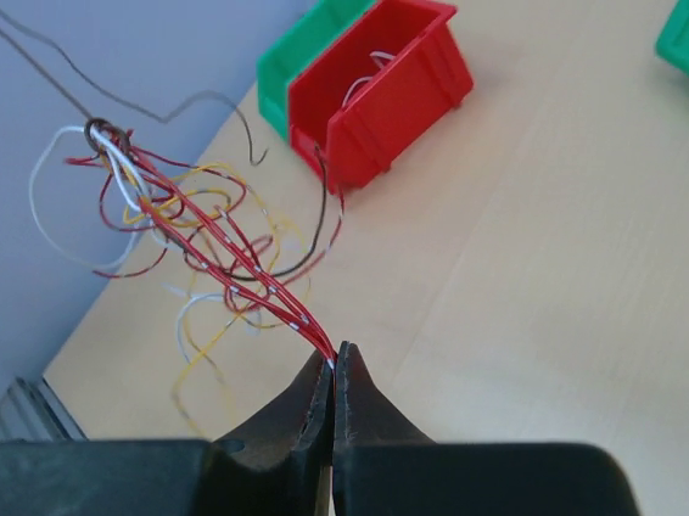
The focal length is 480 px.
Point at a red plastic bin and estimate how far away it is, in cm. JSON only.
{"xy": [359, 134], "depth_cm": 42.5}
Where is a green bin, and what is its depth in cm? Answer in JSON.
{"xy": [332, 17], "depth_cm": 56.9}
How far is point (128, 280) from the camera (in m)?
0.591
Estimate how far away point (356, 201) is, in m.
0.437
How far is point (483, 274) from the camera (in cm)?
32.8
